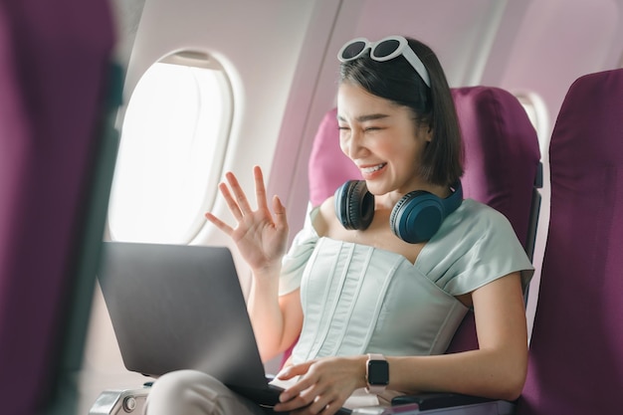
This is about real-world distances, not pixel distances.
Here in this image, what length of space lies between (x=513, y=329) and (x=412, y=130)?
56 centimetres

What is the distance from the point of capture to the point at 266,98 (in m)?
2.86

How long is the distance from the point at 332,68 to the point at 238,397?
5.12 ft

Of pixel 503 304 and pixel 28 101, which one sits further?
pixel 503 304

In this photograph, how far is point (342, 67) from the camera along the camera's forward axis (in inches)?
83.0

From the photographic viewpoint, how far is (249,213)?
2.15 m

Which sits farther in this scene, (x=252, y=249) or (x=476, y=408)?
(x=252, y=249)

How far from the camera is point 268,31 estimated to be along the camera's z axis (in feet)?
9.03

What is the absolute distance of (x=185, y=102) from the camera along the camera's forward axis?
2908 mm

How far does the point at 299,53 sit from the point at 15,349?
250 centimetres

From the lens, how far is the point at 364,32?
119 inches

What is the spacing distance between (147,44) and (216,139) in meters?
0.52

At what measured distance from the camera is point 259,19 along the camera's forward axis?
8.87 ft

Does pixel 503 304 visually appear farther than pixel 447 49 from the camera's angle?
No

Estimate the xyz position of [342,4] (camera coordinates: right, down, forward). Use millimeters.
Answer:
(108, -698, 2875)

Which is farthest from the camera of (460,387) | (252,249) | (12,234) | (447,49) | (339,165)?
(447,49)

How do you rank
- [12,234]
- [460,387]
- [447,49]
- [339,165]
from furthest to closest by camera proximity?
1. [447,49]
2. [339,165]
3. [460,387]
4. [12,234]

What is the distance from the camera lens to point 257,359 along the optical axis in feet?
4.96

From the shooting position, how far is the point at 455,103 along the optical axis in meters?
2.23

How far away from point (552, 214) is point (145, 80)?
1.47 metres

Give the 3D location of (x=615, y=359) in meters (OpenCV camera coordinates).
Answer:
(0.66, 0.33, 1.82)

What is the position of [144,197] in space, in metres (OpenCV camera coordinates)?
(-0.59, -0.04, 2.96)

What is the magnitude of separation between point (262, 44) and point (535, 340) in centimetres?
134
